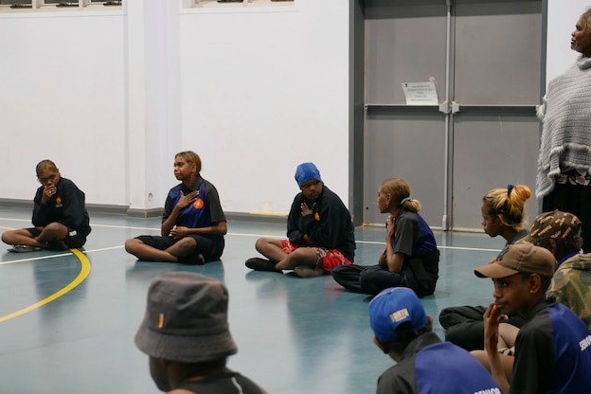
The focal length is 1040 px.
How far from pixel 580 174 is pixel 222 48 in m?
9.52

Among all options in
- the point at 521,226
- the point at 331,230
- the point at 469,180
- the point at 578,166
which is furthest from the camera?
the point at 469,180

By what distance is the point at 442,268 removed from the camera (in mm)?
10689

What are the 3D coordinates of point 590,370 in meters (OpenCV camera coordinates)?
(1.28, 0.76, 4.50)

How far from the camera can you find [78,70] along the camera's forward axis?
15.8m

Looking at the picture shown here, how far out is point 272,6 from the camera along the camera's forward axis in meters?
14.6

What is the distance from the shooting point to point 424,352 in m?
3.42

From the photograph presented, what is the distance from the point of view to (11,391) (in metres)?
6.13

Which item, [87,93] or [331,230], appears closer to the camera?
[331,230]

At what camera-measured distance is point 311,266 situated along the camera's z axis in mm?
10249

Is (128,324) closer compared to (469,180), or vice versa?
(128,324)

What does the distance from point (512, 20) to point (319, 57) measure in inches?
104

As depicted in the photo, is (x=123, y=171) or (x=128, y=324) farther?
(x=123, y=171)

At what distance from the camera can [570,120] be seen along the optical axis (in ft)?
19.4

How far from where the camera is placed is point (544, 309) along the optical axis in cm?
449

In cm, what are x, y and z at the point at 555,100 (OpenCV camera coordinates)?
(151, -56, 605)

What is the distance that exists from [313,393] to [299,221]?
14.2 feet

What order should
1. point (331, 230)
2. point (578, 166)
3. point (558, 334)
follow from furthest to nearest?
1. point (331, 230)
2. point (578, 166)
3. point (558, 334)

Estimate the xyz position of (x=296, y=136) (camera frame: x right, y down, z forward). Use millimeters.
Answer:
(20, -839, 14497)

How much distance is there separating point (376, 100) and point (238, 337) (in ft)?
23.8

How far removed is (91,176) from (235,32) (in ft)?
10.5

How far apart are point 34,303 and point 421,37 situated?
7.04 metres

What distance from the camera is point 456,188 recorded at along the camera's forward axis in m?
13.8
